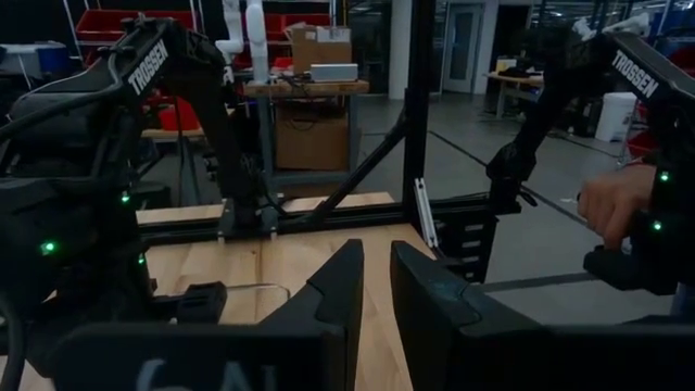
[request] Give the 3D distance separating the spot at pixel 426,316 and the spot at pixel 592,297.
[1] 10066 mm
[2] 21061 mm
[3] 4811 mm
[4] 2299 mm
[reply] [4] 2299 mm
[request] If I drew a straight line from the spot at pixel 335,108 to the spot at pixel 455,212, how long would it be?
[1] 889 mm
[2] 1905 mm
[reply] [2] 1905 mm
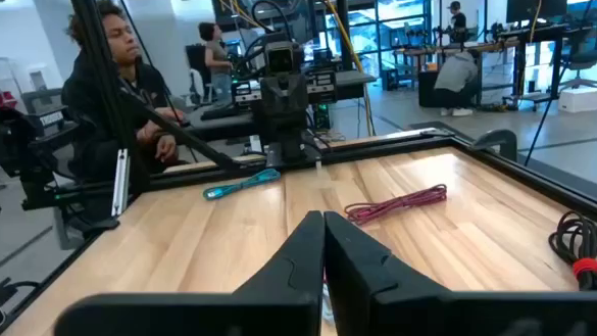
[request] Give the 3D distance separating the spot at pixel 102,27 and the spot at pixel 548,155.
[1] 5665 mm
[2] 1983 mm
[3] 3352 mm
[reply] [3] 3352 mm
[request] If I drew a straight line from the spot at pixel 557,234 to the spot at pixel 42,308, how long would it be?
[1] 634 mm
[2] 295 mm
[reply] [1] 634 mm
